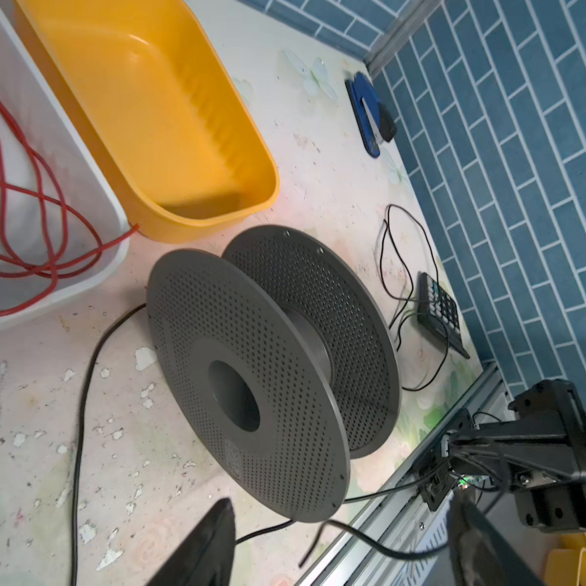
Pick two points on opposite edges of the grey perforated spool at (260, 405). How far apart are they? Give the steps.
True size ~ 19.1 cm
Opposite edges: (169, 253), (327, 517)
Size in pixels = sqrt((327 - 169)**2 + (517 - 253)**2) = 308 px
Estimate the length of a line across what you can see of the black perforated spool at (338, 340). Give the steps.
True size ~ 18.7 cm
Opposite edges: (264, 225), (393, 426)
Size in pixels = sqrt((393 - 264)**2 + (426 - 225)**2) = 239 px
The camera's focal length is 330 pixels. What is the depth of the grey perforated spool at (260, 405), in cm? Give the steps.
Distance from the camera = focal length * true size / size in pixels = 330 * 19.1 / 308 = 20.5 cm
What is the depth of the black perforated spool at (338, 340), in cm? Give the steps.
Distance from the camera = focal length * true size / size in pixels = 330 * 18.7 / 239 = 25.8 cm
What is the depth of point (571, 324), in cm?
66.8
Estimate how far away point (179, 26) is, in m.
0.359
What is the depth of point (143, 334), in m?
0.300
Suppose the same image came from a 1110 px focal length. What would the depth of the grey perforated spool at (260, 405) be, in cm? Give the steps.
Distance from the camera = focal length * true size / size in pixels = 1110 * 19.1 / 308 = 68.8 cm
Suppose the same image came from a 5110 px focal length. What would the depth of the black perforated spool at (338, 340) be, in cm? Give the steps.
Distance from the camera = focal length * true size / size in pixels = 5110 * 18.7 / 239 = 399.8 cm
